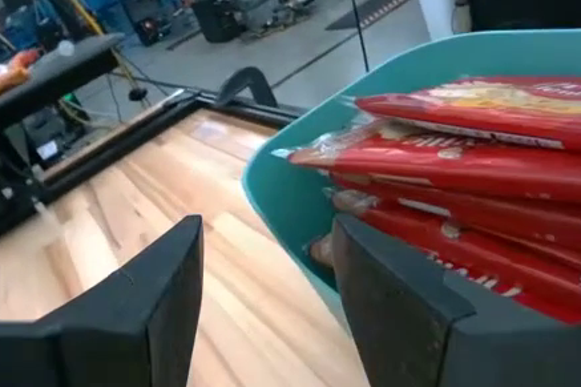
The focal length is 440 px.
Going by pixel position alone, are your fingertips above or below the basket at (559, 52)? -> below
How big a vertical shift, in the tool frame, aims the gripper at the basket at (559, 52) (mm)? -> up by 27 mm
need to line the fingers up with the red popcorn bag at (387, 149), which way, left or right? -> right
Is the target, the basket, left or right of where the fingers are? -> right
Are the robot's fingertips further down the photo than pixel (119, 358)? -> no
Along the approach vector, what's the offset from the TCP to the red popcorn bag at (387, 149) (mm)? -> 101 mm
